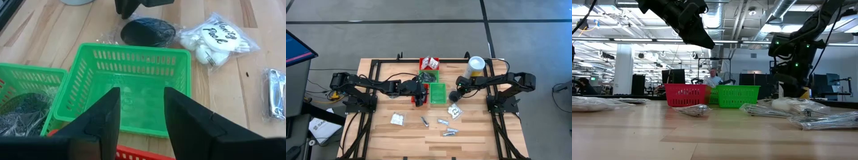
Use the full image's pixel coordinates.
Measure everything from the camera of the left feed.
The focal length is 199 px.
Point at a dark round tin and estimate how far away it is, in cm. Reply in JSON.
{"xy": [147, 31], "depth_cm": 34.8}
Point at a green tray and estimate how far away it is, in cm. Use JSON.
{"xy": [132, 94], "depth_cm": 29.1}
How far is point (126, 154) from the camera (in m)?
0.20
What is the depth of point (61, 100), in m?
0.23
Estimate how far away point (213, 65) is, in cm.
30.0
